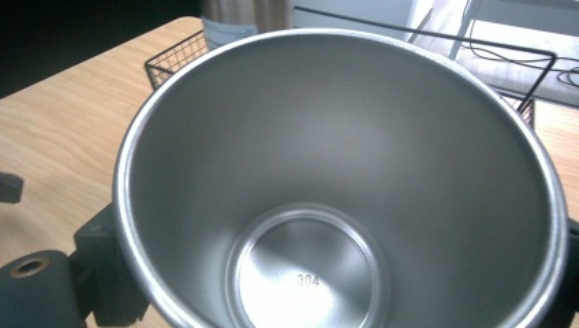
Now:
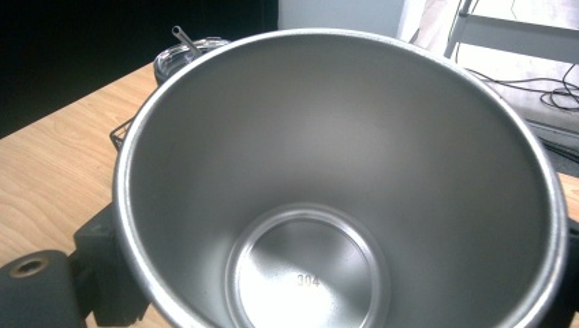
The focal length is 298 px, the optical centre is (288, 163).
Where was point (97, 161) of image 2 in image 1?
[126, 104]
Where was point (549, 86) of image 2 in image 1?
[567, 66]
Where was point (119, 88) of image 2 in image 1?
[141, 43]
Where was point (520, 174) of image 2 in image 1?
on the gripper
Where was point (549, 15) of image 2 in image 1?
out of view
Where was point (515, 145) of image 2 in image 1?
on the gripper
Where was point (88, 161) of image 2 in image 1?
[117, 103]
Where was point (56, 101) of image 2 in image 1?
hidden
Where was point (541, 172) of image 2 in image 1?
on the gripper
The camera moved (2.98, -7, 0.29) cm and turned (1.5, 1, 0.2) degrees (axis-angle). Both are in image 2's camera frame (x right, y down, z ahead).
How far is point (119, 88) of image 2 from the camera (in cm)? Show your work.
Same point in image 1: (141, 43)
Lens distortion: small
Without the rotation = (141, 43) rotated by (-1.5, -1, -0.2) degrees = (136, 51)
Disparity in y = 51 - 88 = -37 px
Pixels from centre = 51 - 163 = -112 px
Depth = (focal length × move down - pixels from centre × move ahead) / disparity = (298 × (-7) - (-112) × 0.29) / (-37) = (-2086 - (-32.48)) / (-37) = -2053.52 / (-37) = 55.5 cm
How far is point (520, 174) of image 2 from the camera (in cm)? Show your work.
Same point in image 1: it moves with the camera, so can't triangulate
Estimated depth ≈ 7.4 cm
